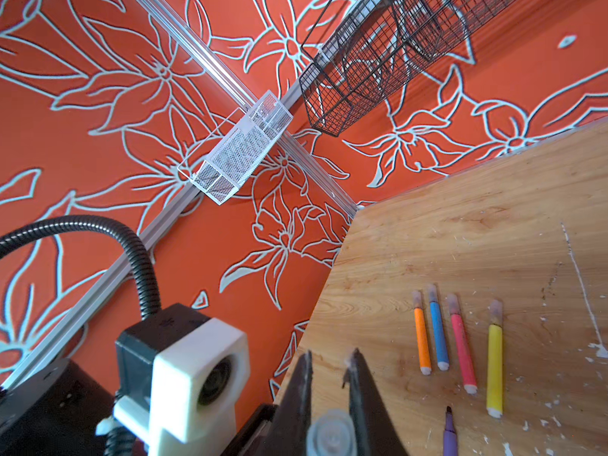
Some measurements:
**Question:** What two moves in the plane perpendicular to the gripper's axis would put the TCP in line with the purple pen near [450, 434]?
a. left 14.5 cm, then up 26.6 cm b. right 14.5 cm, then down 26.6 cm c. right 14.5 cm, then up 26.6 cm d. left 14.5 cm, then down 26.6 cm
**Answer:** b.

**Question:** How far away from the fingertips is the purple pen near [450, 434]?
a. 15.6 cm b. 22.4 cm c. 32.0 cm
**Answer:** c.

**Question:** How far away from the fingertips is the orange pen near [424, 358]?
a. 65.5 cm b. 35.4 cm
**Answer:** b.

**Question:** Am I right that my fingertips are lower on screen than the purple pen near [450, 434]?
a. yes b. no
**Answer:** b.

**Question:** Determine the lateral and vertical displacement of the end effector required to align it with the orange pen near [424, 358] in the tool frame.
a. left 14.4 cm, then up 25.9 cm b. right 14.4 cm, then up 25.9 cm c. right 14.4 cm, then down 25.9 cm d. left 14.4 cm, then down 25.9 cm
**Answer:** c.

